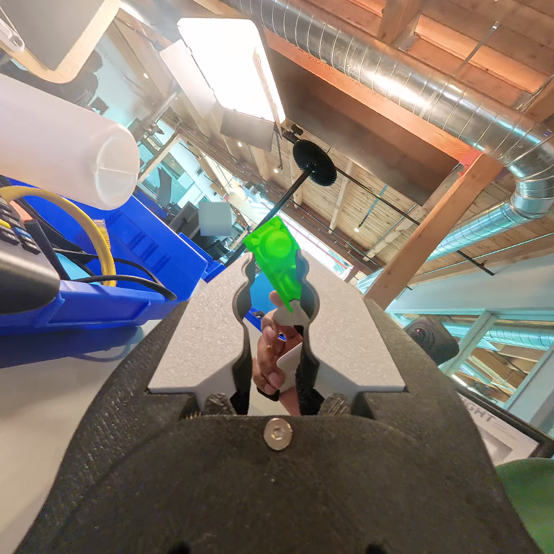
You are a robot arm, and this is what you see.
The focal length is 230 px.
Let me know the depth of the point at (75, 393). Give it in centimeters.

About 14.7 centimeters.

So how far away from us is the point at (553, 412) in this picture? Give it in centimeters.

About 153.4 centimeters.

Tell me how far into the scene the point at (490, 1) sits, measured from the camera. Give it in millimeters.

About 1581 millimeters.

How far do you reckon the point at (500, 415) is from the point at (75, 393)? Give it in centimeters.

About 83.8 centimeters.

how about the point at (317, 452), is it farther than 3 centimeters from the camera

Yes.

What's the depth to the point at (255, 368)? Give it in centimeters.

About 25.3 centimeters.

